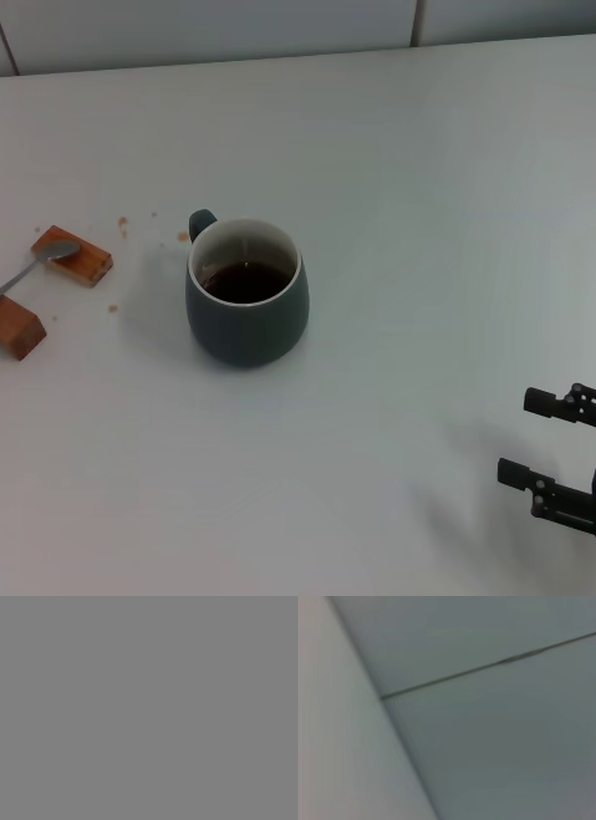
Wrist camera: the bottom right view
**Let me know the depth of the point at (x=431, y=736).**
20.3in

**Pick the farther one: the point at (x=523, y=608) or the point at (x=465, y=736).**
the point at (x=465, y=736)

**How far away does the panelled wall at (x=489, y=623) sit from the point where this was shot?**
17.6in

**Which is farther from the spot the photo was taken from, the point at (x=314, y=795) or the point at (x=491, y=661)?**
the point at (x=491, y=661)

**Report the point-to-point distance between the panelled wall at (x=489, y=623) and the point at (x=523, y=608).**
1.6in

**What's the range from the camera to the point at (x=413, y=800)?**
19.8in

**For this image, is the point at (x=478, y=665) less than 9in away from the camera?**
no

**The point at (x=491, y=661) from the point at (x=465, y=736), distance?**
4.4in

